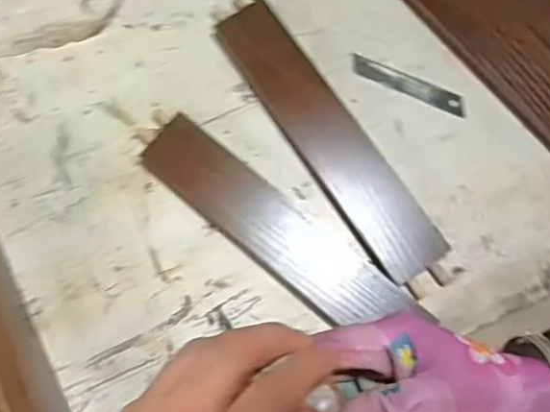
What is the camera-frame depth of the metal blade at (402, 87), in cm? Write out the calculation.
Edges: (351, 61), (465, 108)
True span across the view: about 10.1 cm
Span in the image = sqrt((465 - 351)^2 + (108 - 61)^2) = 123 px
Focal length: about 590 px
Depth = focal length * true span / span in the image = 590 * 10.1 / 123 = 48.4 cm
